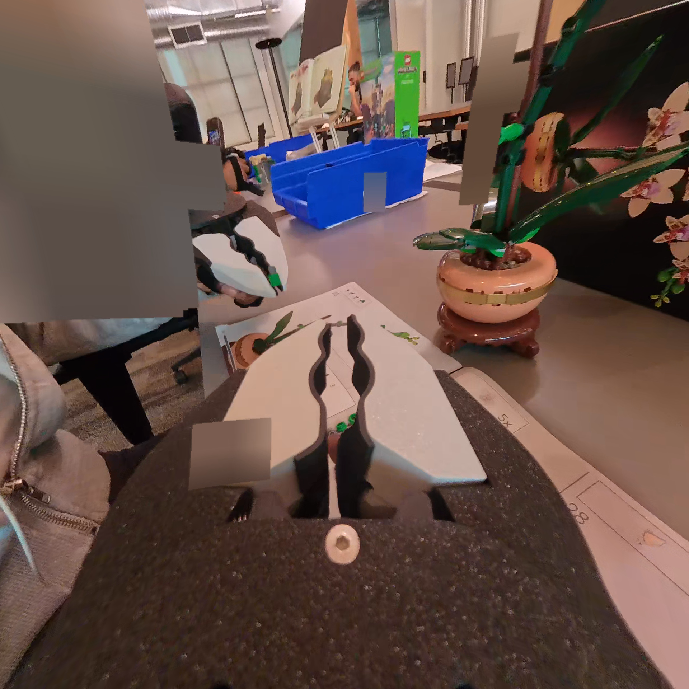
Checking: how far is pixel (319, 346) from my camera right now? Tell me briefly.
Looks like 106 millimetres.
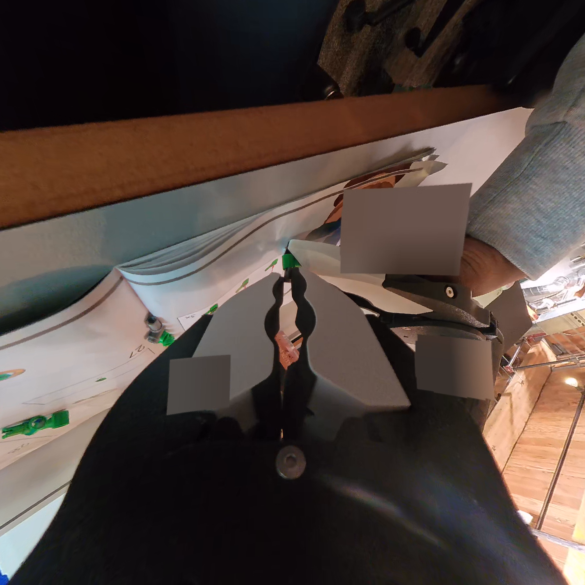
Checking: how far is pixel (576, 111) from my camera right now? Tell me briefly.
Looks like 132 millimetres.
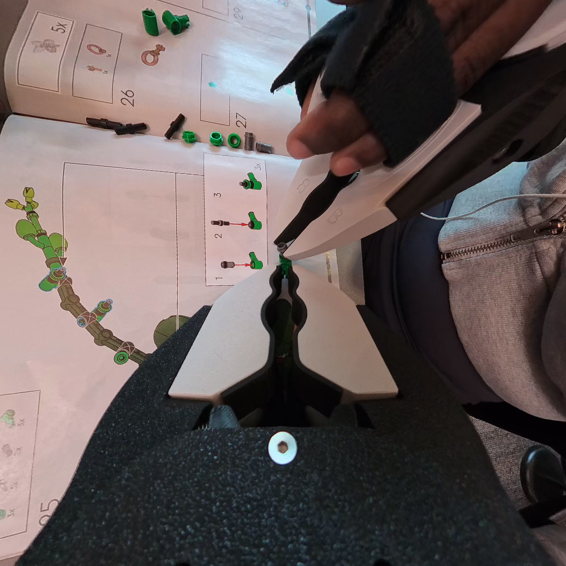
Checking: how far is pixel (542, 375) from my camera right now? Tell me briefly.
Looks like 184 millimetres.
